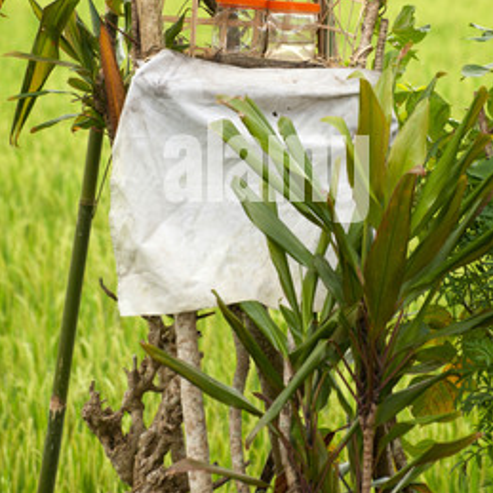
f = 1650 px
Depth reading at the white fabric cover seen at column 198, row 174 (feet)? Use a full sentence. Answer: The depth of the white fabric cover seen at column 198, row 174 is 10.5 feet.
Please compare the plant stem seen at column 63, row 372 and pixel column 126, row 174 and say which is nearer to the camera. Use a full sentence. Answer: Of the plant stem seen at column 63, row 372 and pixel column 126, row 174, nearest the camera position is pixel column 126, row 174.
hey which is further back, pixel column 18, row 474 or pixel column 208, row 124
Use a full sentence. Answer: In this photo, of pixel column 18, row 474 and pixel column 208, row 124, the more distant one is pixel column 18, row 474.
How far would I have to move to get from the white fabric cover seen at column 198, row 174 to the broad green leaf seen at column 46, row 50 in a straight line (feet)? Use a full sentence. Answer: The estimated distance from the broad green leaf seen at column 46, row 50 to the white fabric cover seen at column 198, row 174 is 1.7 feet.
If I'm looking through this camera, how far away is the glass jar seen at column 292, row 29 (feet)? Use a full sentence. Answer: The z-distance from the camera to the glass jar seen at column 292, row 29 is 10.8 feet.
